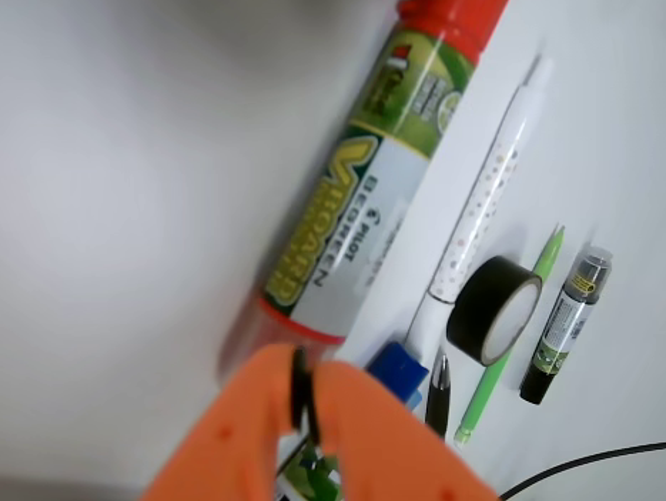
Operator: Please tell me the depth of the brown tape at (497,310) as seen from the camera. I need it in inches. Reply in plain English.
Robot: In this image, the depth of the brown tape at (497,310) is roughly 7.6 inches.
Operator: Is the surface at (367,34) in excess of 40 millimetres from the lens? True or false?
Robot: true
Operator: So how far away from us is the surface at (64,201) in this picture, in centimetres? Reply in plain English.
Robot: The z-distance from the camera to the surface at (64,201) is 7.4 centimetres.
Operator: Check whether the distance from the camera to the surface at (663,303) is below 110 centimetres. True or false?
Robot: true
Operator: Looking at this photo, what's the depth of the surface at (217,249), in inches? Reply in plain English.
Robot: The surface at (217,249) sits 3.9 inches from the camera.
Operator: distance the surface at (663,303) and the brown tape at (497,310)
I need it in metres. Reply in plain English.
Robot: The brown tape at (497,310) lies at a distance from the surface at (663,303) of about 0.475 metres.
